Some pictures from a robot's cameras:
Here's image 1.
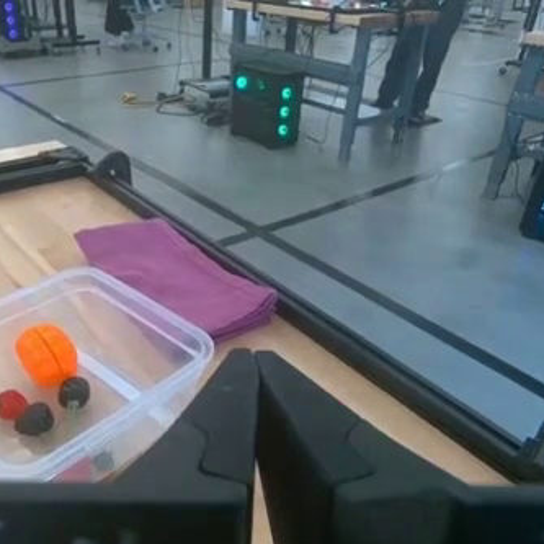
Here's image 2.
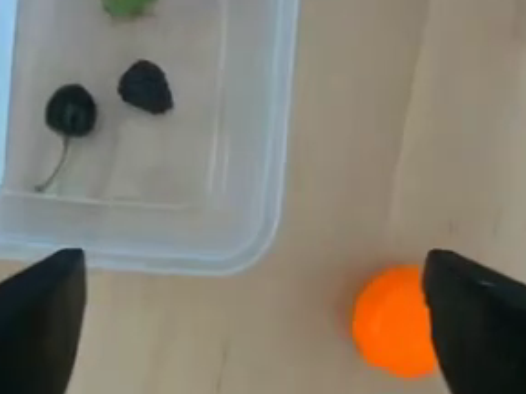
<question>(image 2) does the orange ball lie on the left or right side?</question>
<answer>right</answer>
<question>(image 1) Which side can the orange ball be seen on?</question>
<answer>left</answer>
